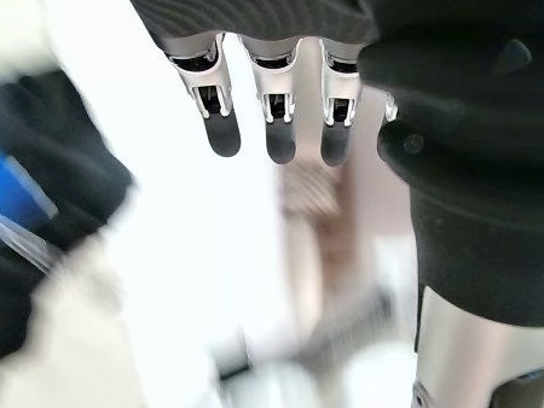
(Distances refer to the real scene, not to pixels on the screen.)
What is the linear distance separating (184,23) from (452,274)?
7.8 centimetres

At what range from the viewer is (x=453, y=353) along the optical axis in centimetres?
6.7

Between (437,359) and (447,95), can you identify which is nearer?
(447,95)

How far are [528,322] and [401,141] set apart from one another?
3.6 centimetres

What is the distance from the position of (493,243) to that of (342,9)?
0.047 metres

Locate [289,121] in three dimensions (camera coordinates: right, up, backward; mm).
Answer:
(9, 40, -188)

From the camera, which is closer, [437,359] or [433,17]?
[433,17]

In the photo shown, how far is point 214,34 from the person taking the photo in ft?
0.395

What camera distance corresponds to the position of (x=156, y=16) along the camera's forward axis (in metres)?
0.091

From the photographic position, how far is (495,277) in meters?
0.058

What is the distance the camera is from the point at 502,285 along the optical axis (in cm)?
5.8

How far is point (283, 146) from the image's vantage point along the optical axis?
19.8cm

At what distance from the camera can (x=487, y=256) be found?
58 mm

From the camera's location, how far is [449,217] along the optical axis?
60 millimetres

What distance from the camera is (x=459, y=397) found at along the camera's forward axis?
0.230ft

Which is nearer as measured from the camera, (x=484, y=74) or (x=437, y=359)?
(x=484, y=74)

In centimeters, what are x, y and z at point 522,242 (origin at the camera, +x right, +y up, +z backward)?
(3.7, -0.6, -5.4)

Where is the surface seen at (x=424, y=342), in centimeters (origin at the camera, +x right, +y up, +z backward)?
(3.2, -2.9, -7.6)

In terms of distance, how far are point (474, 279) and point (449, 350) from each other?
0.70 inches

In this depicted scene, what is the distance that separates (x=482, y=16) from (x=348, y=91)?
0.113 m
